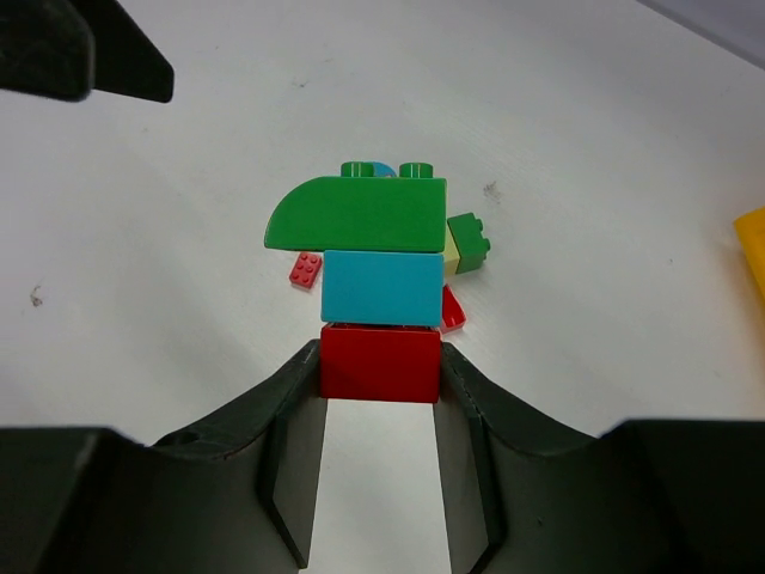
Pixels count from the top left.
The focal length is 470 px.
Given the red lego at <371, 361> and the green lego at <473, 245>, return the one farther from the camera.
green lego
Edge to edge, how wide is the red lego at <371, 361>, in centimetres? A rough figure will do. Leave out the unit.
2
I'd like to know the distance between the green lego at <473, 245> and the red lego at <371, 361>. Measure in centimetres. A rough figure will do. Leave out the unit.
21
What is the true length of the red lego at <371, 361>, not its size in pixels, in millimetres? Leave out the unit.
31
